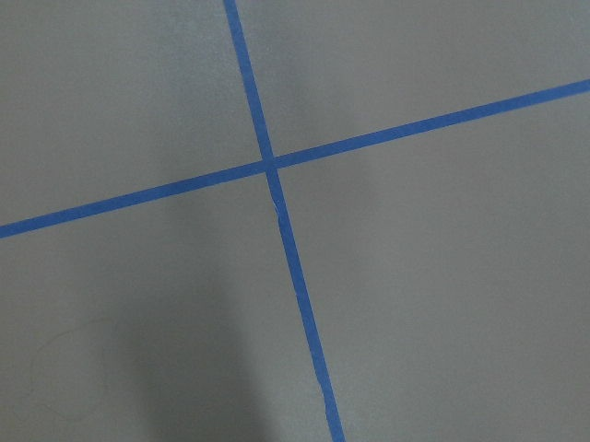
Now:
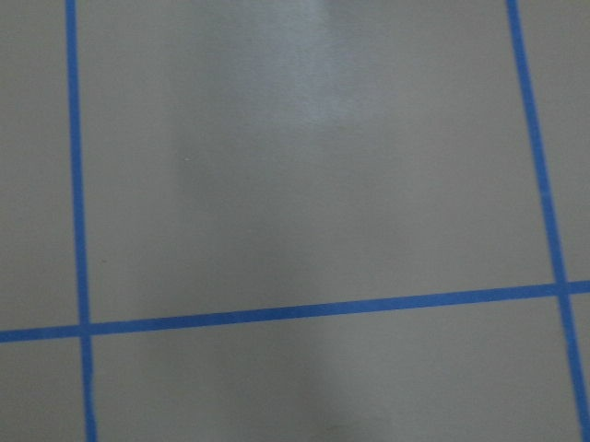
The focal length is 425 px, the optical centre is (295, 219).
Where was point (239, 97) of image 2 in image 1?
out of view
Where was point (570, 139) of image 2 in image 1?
[267, 18]
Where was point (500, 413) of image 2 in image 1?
[228, 294]
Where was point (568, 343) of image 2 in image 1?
[286, 215]
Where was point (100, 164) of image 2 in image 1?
out of view
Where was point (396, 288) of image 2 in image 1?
[114, 190]
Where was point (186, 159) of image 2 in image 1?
out of view
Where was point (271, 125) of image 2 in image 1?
out of view
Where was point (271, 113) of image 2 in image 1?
out of view
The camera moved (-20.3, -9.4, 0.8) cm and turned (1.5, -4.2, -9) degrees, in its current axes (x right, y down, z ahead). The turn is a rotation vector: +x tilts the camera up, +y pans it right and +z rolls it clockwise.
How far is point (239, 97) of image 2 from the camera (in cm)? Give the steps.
Same point in image 1: out of view, so can't triangulate
Estimated depth ≈ 37.8 cm
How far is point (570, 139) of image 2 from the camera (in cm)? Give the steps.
Same point in image 1: (267, 18)
Lens distortion: small
With the camera's turn undone = (267, 18) rotated by (-1.5, 4.2, 9) degrees = (329, 32)
Parallax in x = 329 - 570 = -241 px
Pixels from centre = 329 - 295 = 34 px
Depth = (focal length · move right - pixels from centre · move ahead) / parallax = (425 · (-20.3) - 34 · 0.8) / (-241) = (-8627.5 - 27.2) / (-241) = -8654.7 / (-241) = 35.9 cm
